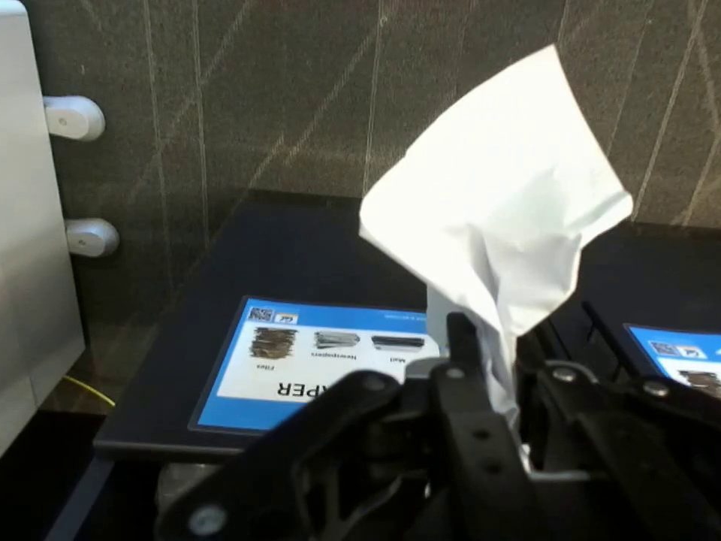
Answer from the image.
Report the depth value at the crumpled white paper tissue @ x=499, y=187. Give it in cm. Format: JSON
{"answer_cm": 14.6}
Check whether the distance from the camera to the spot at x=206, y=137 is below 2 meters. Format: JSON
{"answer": true}
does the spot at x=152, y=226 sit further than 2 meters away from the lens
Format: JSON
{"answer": false}
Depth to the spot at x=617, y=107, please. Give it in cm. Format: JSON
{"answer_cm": 94.2}
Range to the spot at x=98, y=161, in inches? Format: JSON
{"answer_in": 41.1}
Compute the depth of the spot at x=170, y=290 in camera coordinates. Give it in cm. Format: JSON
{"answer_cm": 116.9}
